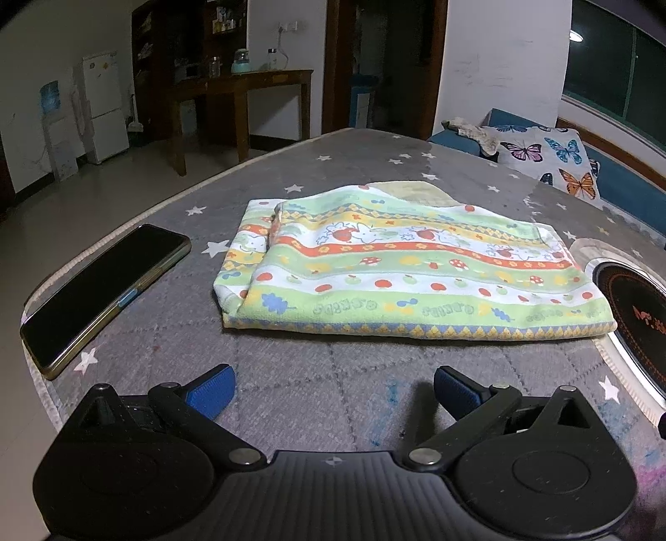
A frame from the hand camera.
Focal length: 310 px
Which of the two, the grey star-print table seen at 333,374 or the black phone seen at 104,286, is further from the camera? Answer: The black phone is deeper.
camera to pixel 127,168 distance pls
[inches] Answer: Somewhere near 96.3 in.
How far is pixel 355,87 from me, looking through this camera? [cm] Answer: Approximately 253.2 cm.
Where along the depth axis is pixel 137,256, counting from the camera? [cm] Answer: The depth is 23.3 cm.
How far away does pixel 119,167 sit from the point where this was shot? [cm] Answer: Depth: 249.5 cm.
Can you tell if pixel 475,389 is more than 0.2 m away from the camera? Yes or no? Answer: No
